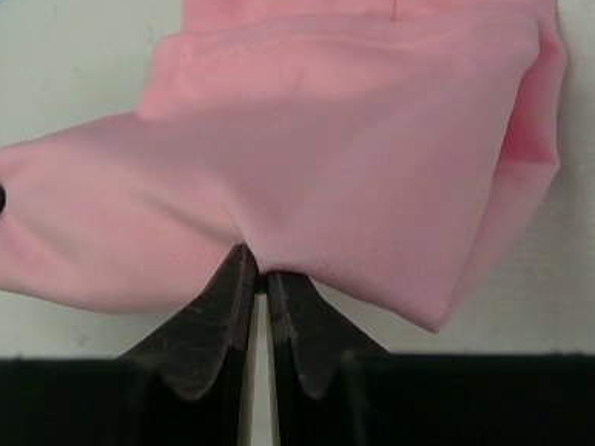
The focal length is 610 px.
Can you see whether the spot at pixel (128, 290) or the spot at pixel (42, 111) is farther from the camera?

the spot at pixel (42, 111)

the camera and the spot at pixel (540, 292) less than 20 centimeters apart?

no

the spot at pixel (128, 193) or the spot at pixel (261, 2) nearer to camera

the spot at pixel (128, 193)

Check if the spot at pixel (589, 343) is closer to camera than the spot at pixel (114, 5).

yes

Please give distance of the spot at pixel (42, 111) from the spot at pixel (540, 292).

39.0 centimeters

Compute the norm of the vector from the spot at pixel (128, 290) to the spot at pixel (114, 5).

32.4 centimeters

